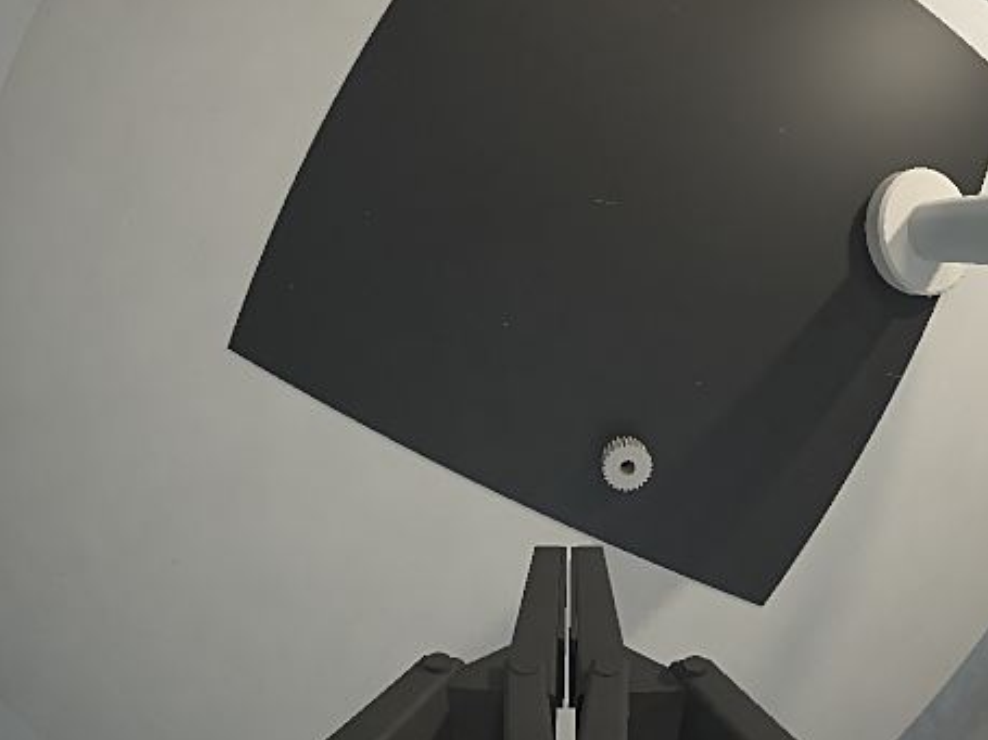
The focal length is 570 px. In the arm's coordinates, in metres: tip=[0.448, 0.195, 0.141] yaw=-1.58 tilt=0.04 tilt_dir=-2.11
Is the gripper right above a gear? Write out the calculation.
Gear: pixel (628, 471)
Going straight down, the gripper lands at: (558, 392)
Gap right in the image ≈ 0.046 m
Gap up in the image ≈ -0.050 m
Image right, in the arm's axes = (cos(yaw), sin(yaw)) = (cos(-1.58), sin(-1.58)) = (-0.009, -1.000)
Image up, in the arm's axes = (-sin(yaw), cos(yaw)) = (1.000, -0.009)
Move = gap right * image right + gap up * image up = 0.046 * (-0.009, -1.000) + (-0.050) * (1.000, -0.009) = (-0.050, -0.046) m
New position = tip + move = (0.448, 0.195) + (-0.050, -0.046) = (0.398, 0.149) m
Length of the move = sqrt((-0.050)^2 + (-0.046)^2) = 0.068 m
Lined up (within 0.02 m)? 0.068 >= 0.02, so no
